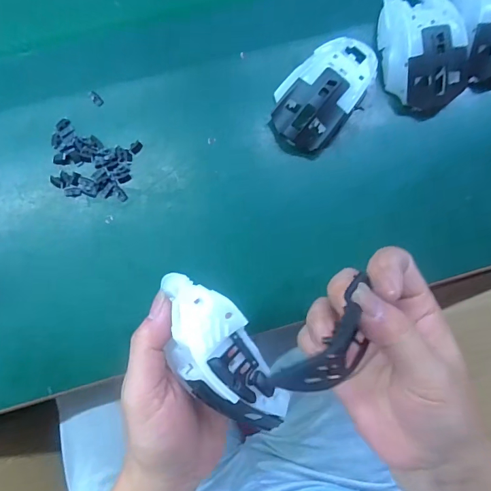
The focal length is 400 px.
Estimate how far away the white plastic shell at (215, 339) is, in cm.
23.4
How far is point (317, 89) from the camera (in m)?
0.33
